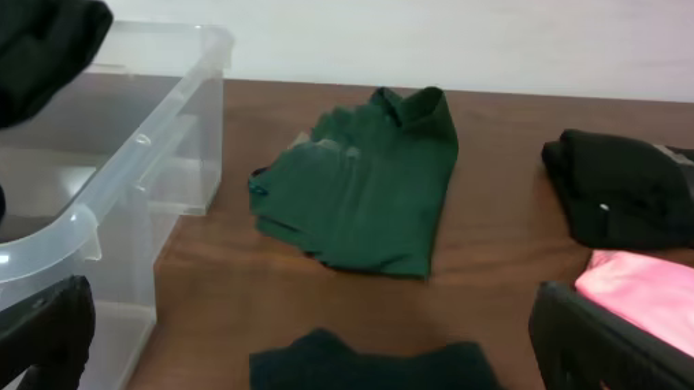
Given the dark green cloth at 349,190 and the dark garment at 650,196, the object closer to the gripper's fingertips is the dark green cloth.
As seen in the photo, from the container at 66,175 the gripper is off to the right.
